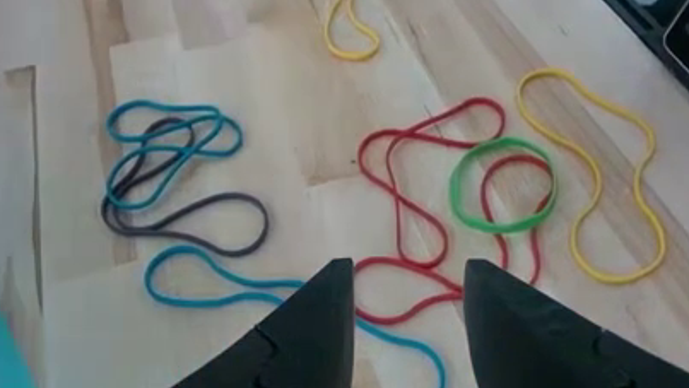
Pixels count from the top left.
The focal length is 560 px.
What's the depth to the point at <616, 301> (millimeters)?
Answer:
245
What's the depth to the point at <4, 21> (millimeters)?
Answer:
360
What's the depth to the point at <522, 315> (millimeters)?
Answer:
79
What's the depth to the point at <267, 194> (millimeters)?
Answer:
282
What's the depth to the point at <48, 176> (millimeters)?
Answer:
290
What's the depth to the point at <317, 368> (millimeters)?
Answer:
65
